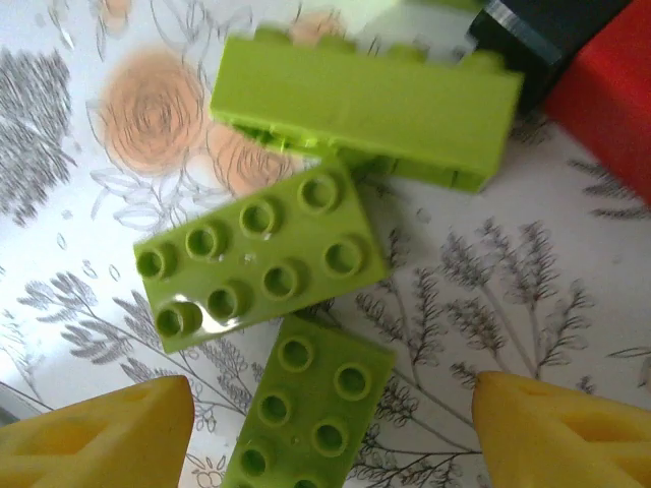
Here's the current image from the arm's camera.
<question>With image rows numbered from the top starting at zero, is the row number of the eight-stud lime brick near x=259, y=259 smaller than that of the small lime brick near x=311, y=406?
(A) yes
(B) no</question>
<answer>A</answer>
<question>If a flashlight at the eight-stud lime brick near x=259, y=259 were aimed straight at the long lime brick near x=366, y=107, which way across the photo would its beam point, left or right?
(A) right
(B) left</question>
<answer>A</answer>
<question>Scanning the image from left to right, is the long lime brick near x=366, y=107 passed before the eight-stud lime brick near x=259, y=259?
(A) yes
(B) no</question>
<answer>B</answer>
